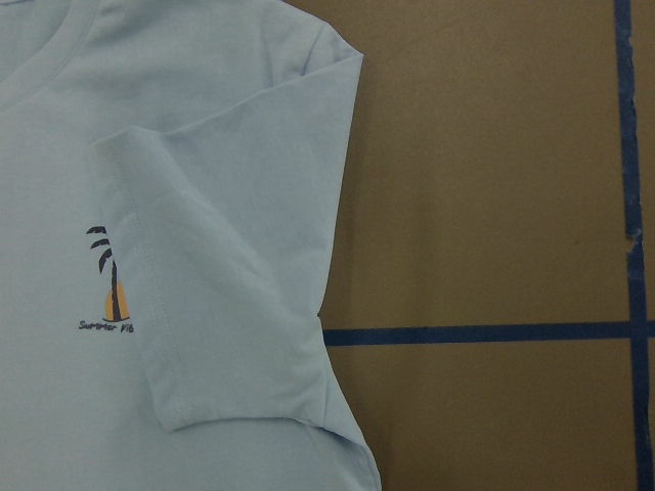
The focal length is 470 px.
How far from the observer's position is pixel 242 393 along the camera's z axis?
10.97 inches

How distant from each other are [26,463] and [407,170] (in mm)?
289

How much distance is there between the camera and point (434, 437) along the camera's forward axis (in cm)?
27.7

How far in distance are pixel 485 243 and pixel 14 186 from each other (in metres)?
0.289

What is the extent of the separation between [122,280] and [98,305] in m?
0.021

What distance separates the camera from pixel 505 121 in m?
0.285

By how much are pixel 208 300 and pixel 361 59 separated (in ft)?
0.564

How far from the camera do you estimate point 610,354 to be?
27.6 cm

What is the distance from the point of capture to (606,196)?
28.1 centimetres

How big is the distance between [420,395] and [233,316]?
119 mm

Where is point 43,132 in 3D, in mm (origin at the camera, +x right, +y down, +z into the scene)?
(-176, -69, 292)

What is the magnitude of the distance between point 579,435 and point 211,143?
0.913ft

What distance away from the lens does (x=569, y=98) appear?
0.284 metres

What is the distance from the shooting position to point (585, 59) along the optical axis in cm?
28.5

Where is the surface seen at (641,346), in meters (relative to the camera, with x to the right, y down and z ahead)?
(0.183, 0.060, 0.276)

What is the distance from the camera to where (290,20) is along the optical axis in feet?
0.948

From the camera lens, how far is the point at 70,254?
28.8cm

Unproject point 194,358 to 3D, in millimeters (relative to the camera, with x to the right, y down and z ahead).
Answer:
(-79, 68, 279)
